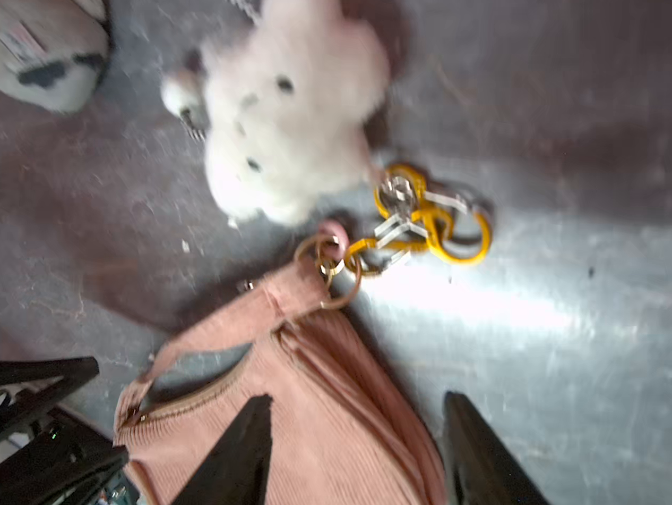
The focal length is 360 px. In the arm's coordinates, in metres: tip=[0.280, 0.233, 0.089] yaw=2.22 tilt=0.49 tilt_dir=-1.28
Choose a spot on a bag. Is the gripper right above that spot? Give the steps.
Bag: pixel (356, 468)
Spot straight below the gripper: (433, 282)
Gap right in the image ~ -0.026 m
Gap up in the image ~ -0.092 m
Image right, in the arm's axes = (cos(yaw), sin(yaw)) = (cos(2.22), sin(2.22)) = (-0.605, 0.797)
Image up, in the arm's axes = (-sin(yaw), cos(yaw)) = (-0.797, -0.605)
Move = gap right * image right + gap up * image up = -0.026 * (-0.605, 0.797) + (-0.092) * (-0.797, -0.605) = (0.089, 0.035) m
Target = tip + move = (0.280, 0.233) + (0.089, 0.035) = (0.369, 0.268) m
Length of the move = sqrt(0.089**2 + 0.035**2) = 0.096 m
Lined up (within 0.02 m)? 0.096 >= 0.02, so no
